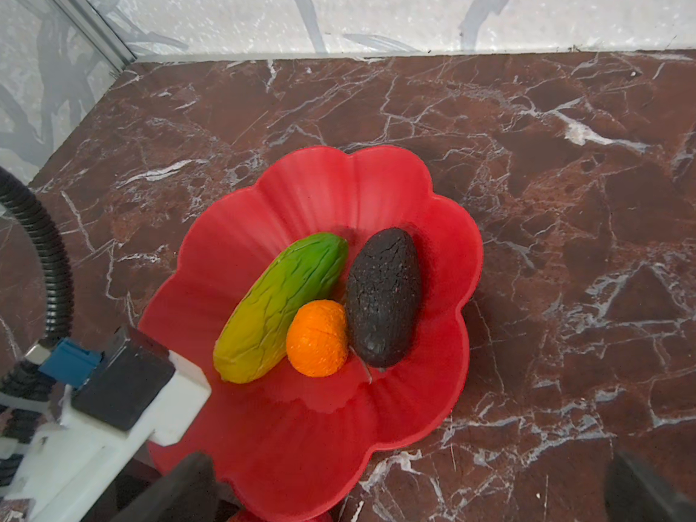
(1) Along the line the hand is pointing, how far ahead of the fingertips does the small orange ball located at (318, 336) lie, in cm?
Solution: 15.6 centimeters.
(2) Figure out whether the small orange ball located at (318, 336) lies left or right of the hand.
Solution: Left.
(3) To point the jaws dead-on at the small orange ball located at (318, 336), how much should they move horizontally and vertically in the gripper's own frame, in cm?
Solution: 5.5 centimeters left, then 9.2 centimeters down.
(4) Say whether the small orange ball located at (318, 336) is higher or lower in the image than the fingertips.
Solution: Higher.
